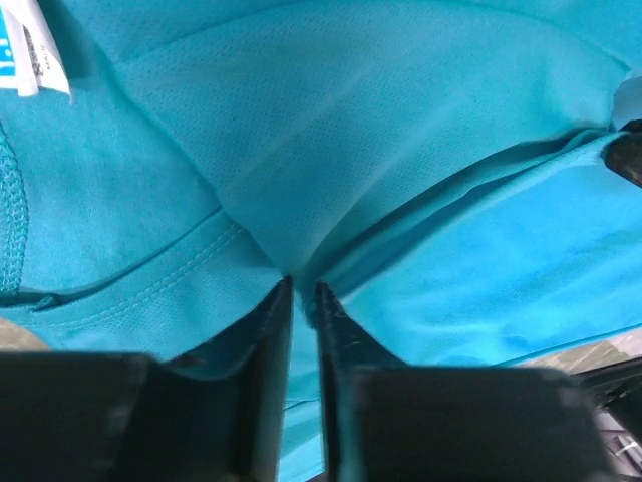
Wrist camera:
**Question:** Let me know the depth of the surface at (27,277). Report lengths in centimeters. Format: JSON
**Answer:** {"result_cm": 12.9}

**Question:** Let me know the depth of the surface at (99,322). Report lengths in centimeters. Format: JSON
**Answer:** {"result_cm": 15.0}

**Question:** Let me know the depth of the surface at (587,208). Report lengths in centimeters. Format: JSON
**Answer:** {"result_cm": 21.6}

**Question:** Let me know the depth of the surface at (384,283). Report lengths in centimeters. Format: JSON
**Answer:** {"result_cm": 19.5}

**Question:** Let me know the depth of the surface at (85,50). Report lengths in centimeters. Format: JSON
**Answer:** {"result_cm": 9.7}

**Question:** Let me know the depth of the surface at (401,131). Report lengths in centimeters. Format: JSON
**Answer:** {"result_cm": 13.4}

